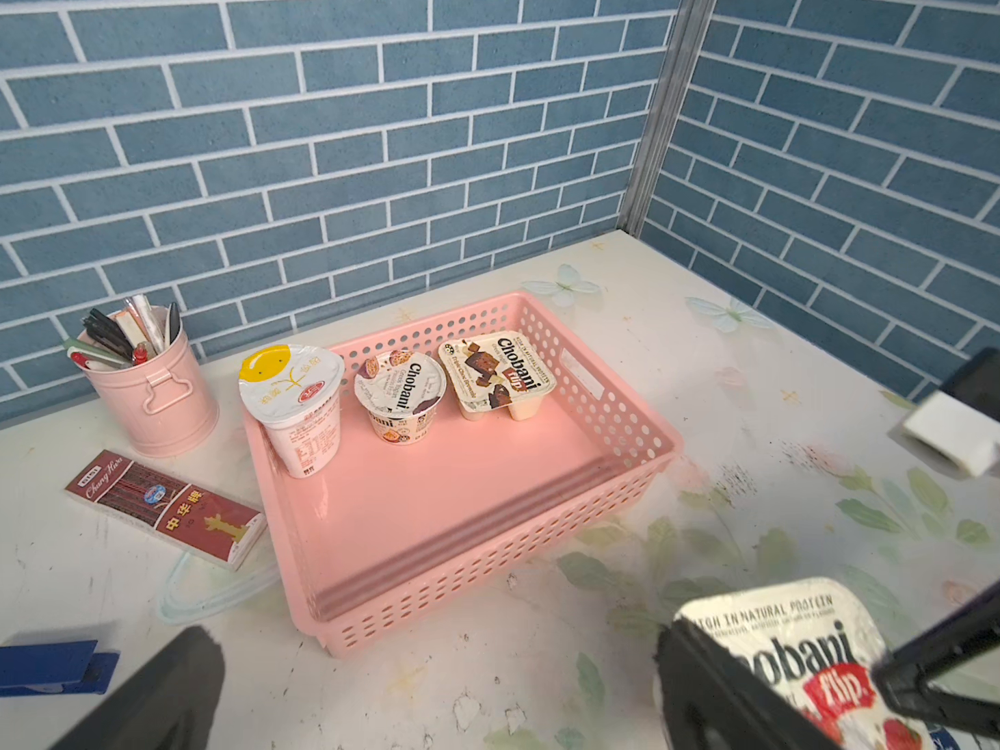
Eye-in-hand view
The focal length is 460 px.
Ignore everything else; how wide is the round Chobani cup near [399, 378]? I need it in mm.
Something like 89 mm.

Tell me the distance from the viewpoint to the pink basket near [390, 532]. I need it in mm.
About 420 mm from the camera.

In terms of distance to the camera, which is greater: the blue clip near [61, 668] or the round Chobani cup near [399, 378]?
That's the round Chobani cup.

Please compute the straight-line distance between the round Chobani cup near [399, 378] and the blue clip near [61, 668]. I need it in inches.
They're about 13 in apart.

